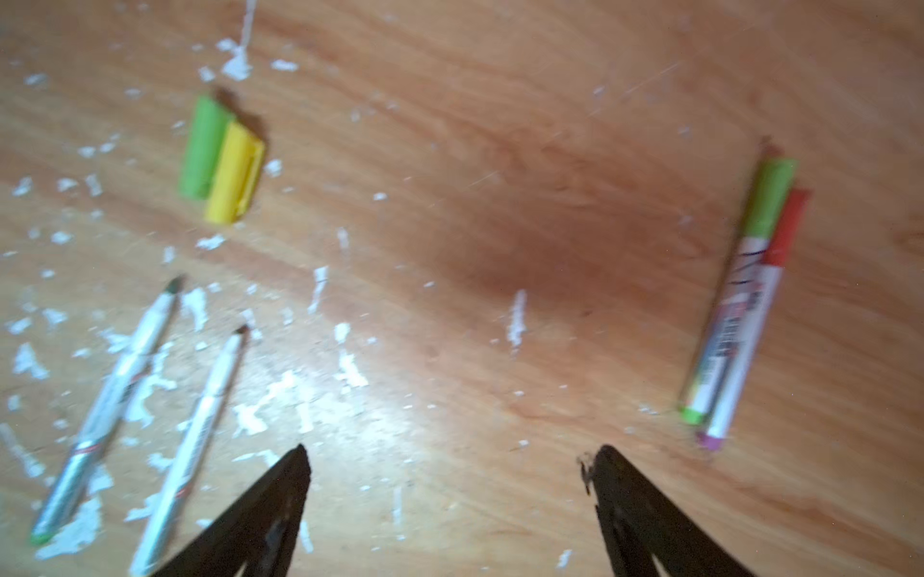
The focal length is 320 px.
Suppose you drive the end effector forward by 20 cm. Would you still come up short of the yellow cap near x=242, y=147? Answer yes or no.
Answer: No.
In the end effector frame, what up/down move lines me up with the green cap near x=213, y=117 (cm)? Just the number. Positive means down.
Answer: -8.3
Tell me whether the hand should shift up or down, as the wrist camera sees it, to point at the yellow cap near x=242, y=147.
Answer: up
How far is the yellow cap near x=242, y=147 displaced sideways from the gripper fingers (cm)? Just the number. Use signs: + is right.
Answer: -9.0
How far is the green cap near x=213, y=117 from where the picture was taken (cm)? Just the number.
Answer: 14.2
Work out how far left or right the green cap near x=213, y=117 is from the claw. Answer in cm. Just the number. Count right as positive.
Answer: -10.2
